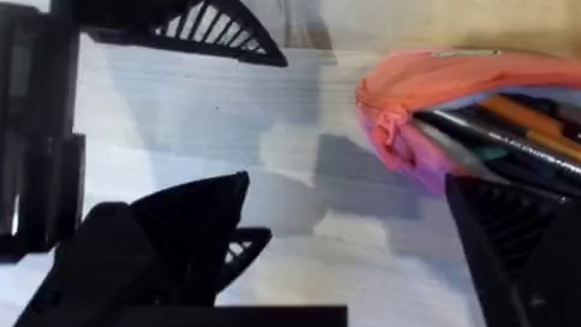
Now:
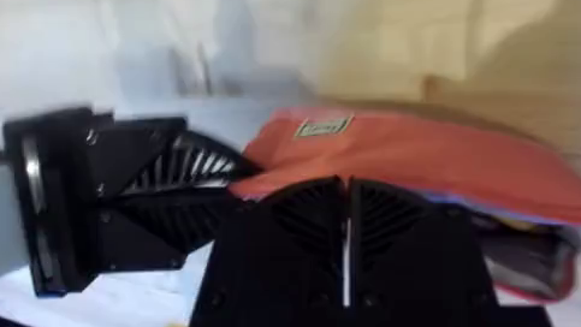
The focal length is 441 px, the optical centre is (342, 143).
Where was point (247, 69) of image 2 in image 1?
[345, 17]
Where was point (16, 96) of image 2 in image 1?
hidden
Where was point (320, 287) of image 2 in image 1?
on the gripper
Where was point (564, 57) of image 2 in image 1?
out of view
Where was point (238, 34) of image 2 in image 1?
out of view
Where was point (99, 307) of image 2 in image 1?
hidden
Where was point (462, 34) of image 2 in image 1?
out of view
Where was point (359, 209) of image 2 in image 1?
on the gripper
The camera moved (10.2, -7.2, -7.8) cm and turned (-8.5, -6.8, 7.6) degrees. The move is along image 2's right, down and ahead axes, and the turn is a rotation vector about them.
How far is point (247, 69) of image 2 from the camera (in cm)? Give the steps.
In image 1: (345, 17)
Lens distortion: small
With the camera's turn undone = (345, 17) rotated by (8.5, 6.8, -7.6) degrees = (377, -61)
Disparity in x = 377 - 247 = 130 px
Pixels from centre = 377 - 342 = 35 px
Depth = (focal length * move right - pixels from centre * move ahead) / disparity = (441 * 10.2 - 35 * (-7.8)) / 130 = (4498.2 - (-273)) / 130 = 4771.2 / 130 = 36.7 cm
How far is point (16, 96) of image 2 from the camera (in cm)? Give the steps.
In image 1: hidden, so can't triangulate
Depth by eye ≈ 51.4 cm
